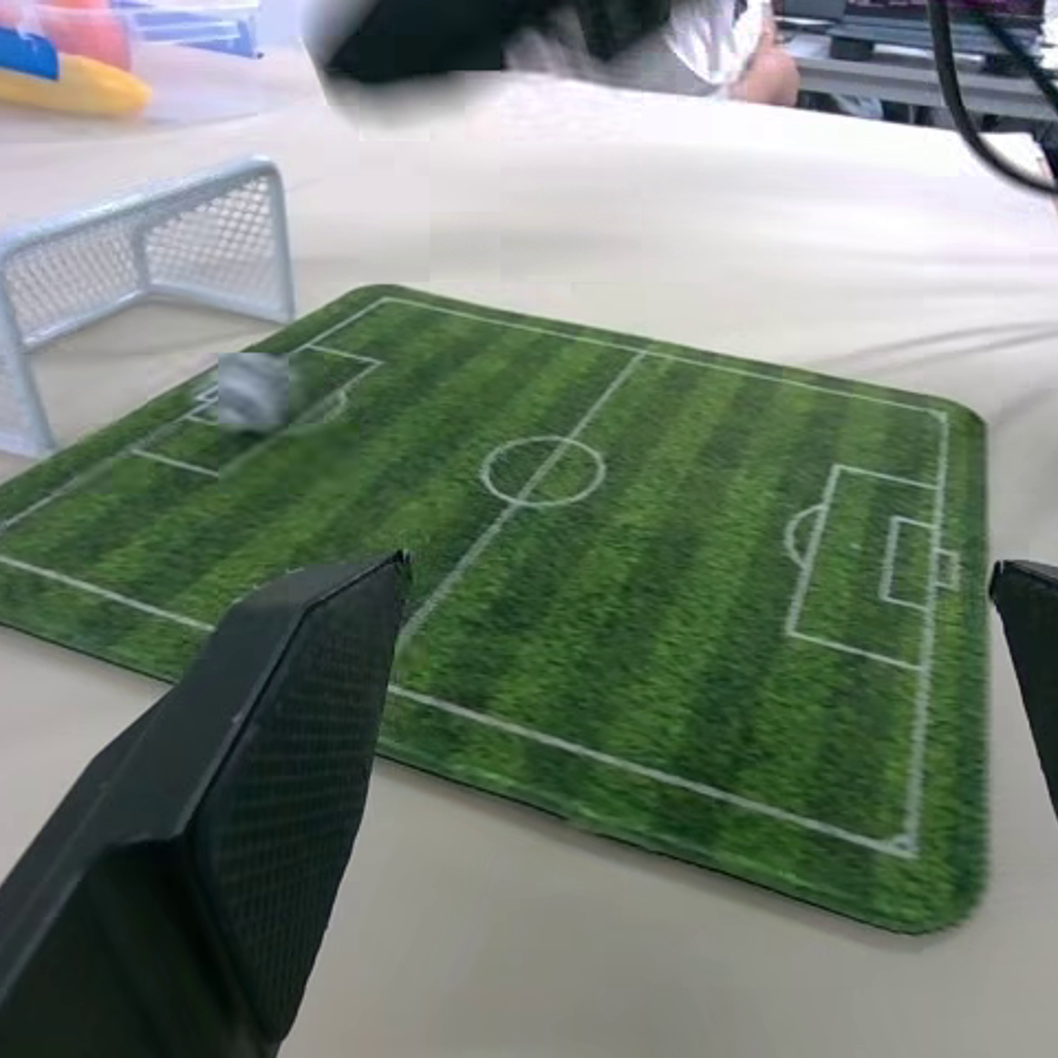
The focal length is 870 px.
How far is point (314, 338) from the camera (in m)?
0.299
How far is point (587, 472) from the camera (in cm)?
24.1
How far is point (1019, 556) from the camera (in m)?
0.226
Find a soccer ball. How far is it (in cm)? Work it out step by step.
Location: (258, 393)
Endpoints: (254, 353), (254, 433)
Span in pixels = 433 - 353 = 80 px
Real span ≈ 2.4 cm
Depth = focal length · real span / span in pixels = 870 · 2.4 / 80 = 26.1 cm
